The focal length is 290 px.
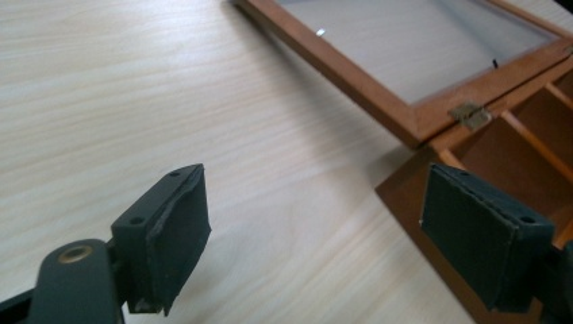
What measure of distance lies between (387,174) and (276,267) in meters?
0.092

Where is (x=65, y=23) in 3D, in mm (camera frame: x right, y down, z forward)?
(-137, -86, 180)

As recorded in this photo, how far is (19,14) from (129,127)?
105mm

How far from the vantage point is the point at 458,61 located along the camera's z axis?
0.920 feet

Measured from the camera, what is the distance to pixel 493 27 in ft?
1.120

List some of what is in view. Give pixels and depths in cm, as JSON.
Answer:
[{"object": "brass hinge", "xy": [470, 115], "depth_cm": 15.2}]

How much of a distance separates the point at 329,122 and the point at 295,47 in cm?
5.2

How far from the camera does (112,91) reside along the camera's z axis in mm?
164

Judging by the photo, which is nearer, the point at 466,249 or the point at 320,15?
the point at 466,249

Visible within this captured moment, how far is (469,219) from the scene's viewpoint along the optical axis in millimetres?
74

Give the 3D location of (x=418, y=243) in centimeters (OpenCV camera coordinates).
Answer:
(7.3, 4.5, 16.1)

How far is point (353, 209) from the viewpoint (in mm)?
165

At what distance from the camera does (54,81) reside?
6.22 inches

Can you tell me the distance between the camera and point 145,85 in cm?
17.1

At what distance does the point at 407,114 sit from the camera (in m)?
0.150

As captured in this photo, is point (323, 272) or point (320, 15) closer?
point (323, 272)

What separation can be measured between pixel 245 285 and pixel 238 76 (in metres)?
0.130
